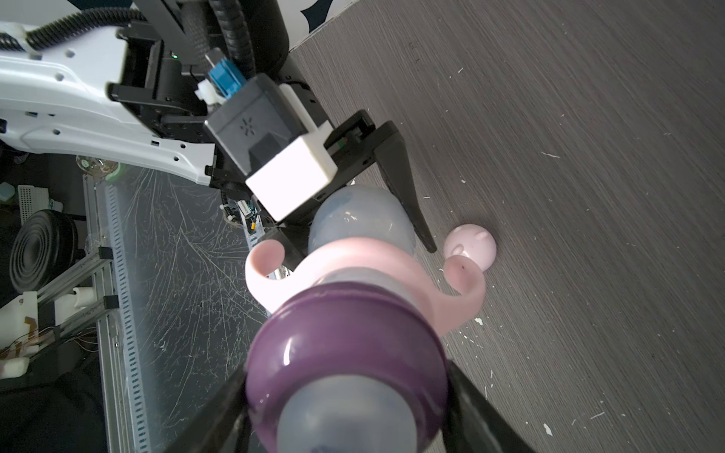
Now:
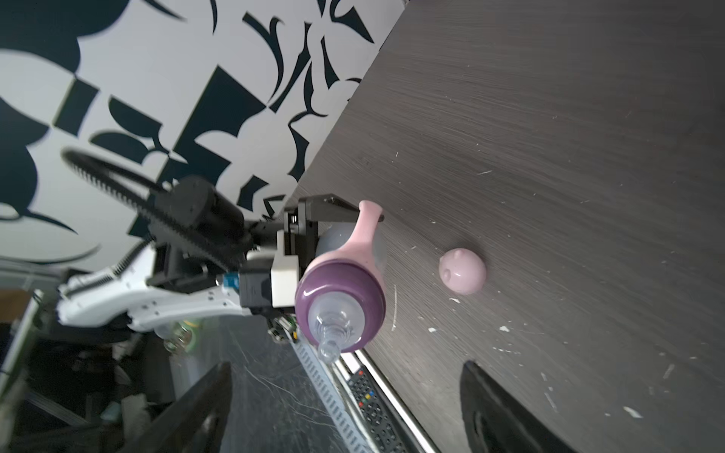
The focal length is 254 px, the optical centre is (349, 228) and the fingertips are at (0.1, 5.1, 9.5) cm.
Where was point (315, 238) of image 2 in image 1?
[366, 159]
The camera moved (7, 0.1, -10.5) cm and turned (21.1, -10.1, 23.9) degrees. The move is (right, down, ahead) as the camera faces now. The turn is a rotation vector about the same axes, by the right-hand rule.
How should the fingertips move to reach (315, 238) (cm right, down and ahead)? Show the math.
In image 1: (366, 159)
Lens distortion: small
With the camera's turn undone = (366, 159) rotated by (-21.1, 10.1, -23.9) degrees = (400, 241)
Parallax in x = 400 - 315 = 85 px
Pixels from centre = 400 - 349 = 51 px
Depth = (focal length × move right - pixels from centre × move ahead) / parallax = (254 × 7 - 51 × (-10.5)) / 85 = (1778 - (-535.5)) / 85 = 2313.5 / 85 = 27.2 cm
Right of the camera ≈ -3.6 cm
Down from the camera ≈ 0.9 cm
From the fingertips = (right, down, depth) - fingertips = (-3.6, 0.9, 27.2) - (0.1, 5.1, 9.5) = (-3.7, -4.2, 17.7) cm
Between the fingers? no
